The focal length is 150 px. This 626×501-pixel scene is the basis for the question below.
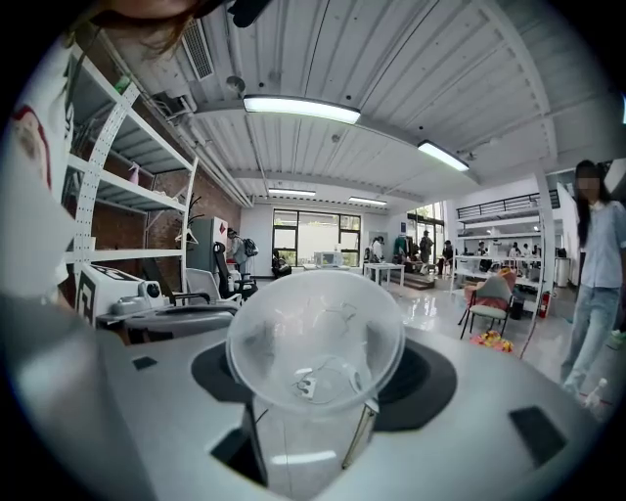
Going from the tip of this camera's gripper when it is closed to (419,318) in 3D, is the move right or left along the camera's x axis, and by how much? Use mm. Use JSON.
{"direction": "right", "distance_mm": 1735}

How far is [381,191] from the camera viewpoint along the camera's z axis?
387.6 centimetres

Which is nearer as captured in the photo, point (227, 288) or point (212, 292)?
point (212, 292)

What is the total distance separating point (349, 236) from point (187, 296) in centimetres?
496.5

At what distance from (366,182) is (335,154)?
1.485 m

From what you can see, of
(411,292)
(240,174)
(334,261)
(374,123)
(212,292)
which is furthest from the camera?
(411,292)

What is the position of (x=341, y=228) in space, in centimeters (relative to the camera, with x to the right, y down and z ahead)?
(89.8, -77.6, 525.4)

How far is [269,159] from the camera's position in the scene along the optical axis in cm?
275.0

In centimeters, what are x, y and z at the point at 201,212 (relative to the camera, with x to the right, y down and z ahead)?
(-227.9, -73.2, 243.3)

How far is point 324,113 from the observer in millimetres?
1257

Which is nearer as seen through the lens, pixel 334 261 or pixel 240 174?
pixel 334 261

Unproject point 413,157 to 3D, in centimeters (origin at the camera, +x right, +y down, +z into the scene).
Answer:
(187.4, -181.2, 230.5)

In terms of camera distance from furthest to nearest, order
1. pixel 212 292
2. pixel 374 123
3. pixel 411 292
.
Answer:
pixel 411 292 > pixel 374 123 > pixel 212 292

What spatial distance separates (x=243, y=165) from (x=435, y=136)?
3.817m

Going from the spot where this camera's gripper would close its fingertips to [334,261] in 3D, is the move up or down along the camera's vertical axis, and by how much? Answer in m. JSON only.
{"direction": "down", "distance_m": 0.156}

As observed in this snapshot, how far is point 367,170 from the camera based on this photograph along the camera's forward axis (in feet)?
10.144

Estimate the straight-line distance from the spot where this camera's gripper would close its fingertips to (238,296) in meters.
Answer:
1.814

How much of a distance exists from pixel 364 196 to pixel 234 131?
12.801 ft

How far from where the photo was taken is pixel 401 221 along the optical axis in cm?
557.0

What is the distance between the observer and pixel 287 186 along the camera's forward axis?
4098 mm

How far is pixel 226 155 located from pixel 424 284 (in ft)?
19.905

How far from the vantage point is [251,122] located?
1.696 m

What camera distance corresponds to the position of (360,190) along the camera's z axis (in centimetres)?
373.6

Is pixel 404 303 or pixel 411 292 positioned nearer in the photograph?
pixel 404 303

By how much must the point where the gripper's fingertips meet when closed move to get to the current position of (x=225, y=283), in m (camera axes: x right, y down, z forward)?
(-1.300, 0.423, 1.788)

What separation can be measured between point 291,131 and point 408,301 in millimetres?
4021

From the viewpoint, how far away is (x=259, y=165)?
2980 millimetres
